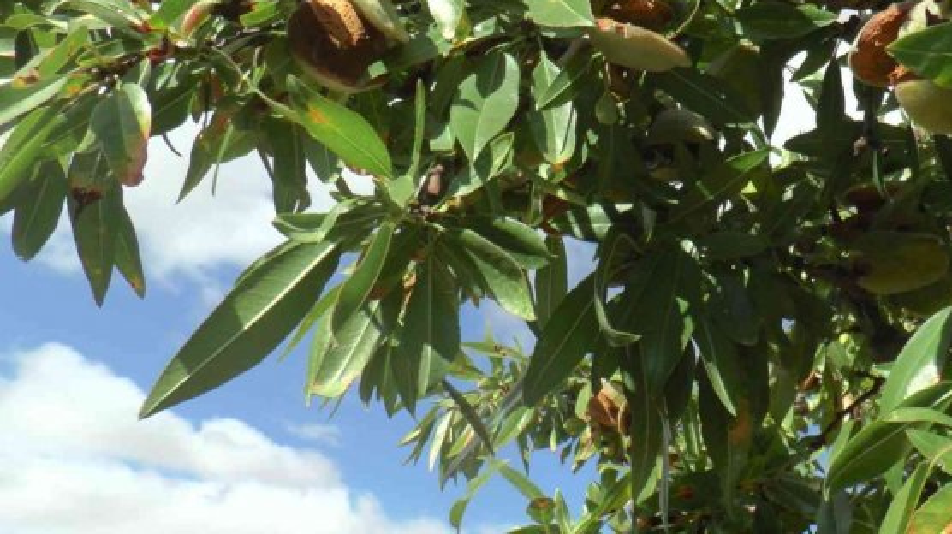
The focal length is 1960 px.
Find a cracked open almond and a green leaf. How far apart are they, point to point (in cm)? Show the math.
Cracked open almond: pixel (334, 41), depth ≈ 60.6 cm
Green leaf: pixel (245, 322), depth ≈ 59.9 cm
Difference across the image ≈ 9.0 cm
Depth difference = 60.6 - 59.9 = 0.7 cm
Distance = √(difference across the image² + depth difference²) = √(9.0² + 0.7²) = 9.0 cm
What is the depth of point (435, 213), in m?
0.622
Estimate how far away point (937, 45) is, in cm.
55.2
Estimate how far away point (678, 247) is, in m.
0.690
